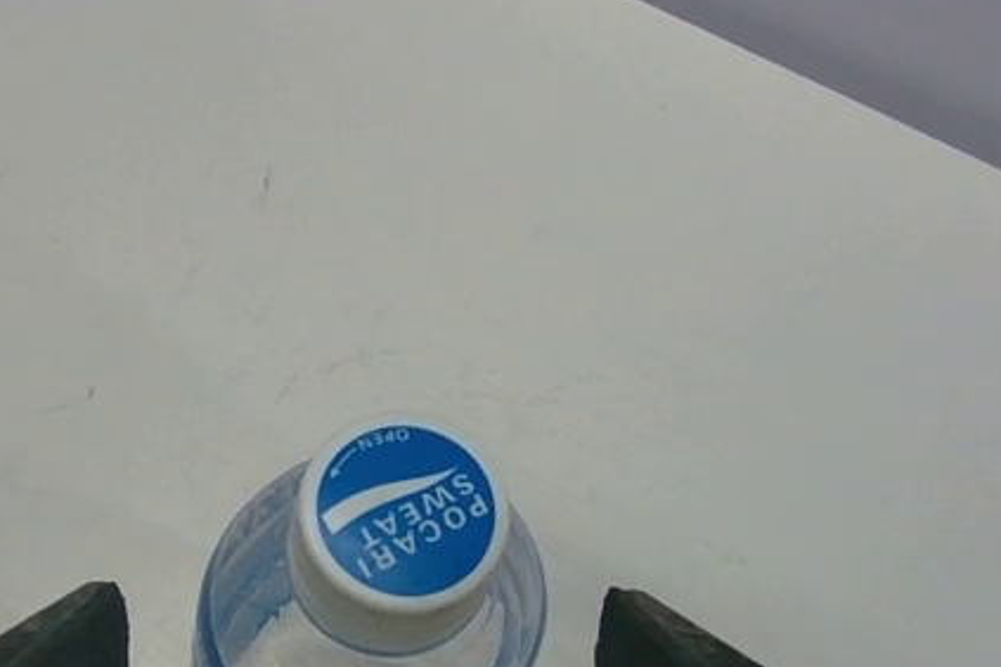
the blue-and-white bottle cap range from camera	13.8cm
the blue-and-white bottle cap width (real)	2.8cm
